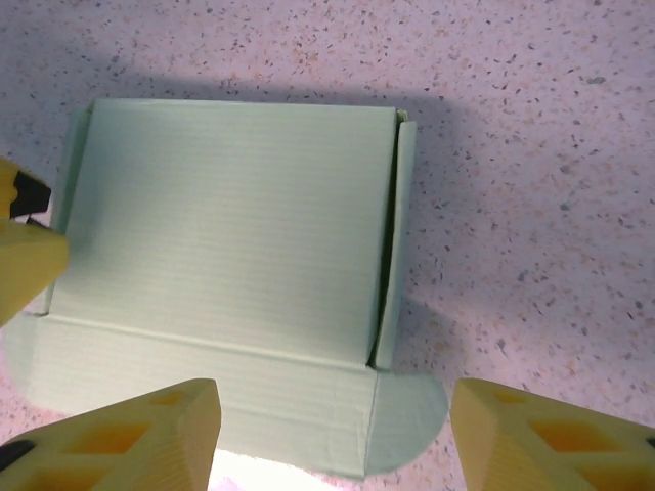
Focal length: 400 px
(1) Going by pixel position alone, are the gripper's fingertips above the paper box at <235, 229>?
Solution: No.
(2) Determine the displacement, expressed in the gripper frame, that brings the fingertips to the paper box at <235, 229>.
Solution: Roughly 3.9 cm left, 0.8 cm up and 8.1 cm forward.
